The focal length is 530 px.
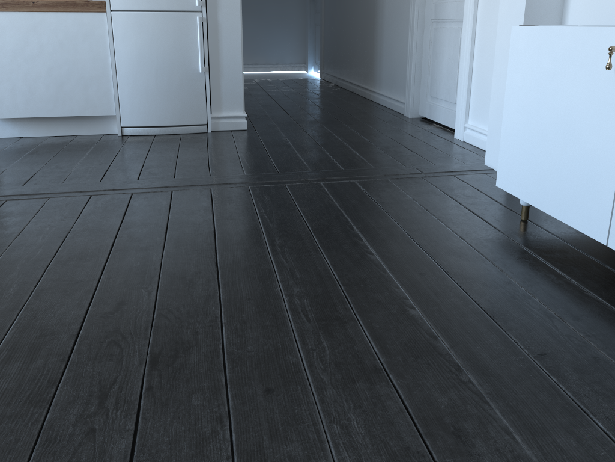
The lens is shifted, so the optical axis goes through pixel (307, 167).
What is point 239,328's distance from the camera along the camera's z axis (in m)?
1.33

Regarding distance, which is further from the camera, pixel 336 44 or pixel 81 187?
pixel 336 44

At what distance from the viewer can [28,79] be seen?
340cm

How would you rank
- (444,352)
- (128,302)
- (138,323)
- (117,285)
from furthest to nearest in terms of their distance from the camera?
(117,285) > (128,302) > (138,323) > (444,352)

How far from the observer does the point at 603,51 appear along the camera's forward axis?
4.93ft

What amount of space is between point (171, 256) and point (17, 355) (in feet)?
1.91

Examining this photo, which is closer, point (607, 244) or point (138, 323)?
point (138, 323)

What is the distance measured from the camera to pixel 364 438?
97 cm

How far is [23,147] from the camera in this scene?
326 cm

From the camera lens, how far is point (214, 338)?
1.28 metres

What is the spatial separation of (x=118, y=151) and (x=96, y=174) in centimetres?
50

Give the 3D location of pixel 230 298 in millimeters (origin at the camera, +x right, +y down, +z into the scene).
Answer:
(-215, 362, 1471)

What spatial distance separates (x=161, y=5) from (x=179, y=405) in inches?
114

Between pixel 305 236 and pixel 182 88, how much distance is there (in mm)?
2038

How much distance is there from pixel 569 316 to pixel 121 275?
4.17 ft

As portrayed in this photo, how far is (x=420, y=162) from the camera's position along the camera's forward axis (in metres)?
2.92

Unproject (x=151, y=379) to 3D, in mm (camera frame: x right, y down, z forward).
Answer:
(-334, 453, 1135)

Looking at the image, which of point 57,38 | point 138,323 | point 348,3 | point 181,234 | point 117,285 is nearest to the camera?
point 138,323

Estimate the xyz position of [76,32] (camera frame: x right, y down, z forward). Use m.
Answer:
(-1.48, -0.86, 3.39)

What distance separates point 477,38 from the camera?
3266mm

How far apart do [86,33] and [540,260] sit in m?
2.99

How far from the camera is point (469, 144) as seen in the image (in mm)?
3378

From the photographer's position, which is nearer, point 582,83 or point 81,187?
point 582,83
